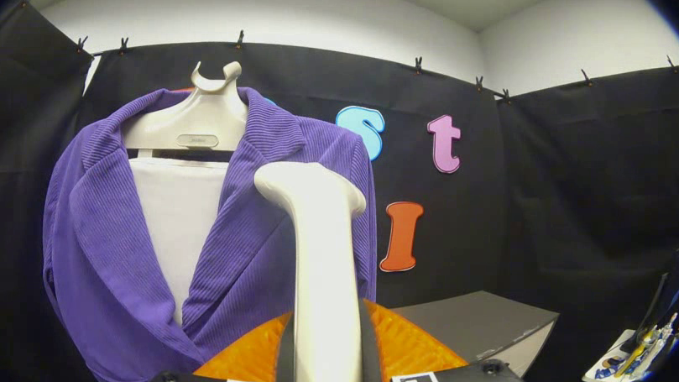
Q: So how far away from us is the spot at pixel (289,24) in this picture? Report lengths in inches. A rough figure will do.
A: approximately 57 in
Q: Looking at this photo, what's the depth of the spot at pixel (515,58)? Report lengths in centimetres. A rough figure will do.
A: approximately 179 cm
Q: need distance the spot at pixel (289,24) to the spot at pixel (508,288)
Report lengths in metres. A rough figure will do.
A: approximately 2.16 m
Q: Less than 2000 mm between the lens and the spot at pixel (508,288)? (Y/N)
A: Y
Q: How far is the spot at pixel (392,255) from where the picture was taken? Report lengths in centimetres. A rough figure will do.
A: approximately 103 cm
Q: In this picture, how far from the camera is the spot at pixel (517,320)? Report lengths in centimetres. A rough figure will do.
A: approximately 53 cm
